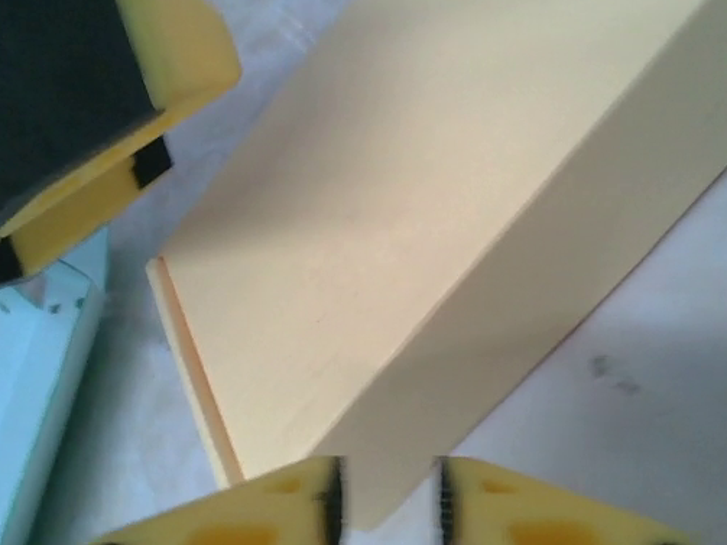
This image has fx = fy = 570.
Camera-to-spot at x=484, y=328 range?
about 11.8 centimeters
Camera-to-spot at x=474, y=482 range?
about 7.9 centimeters
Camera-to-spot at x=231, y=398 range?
about 13.8 centimeters
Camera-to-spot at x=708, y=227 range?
about 12.1 centimeters
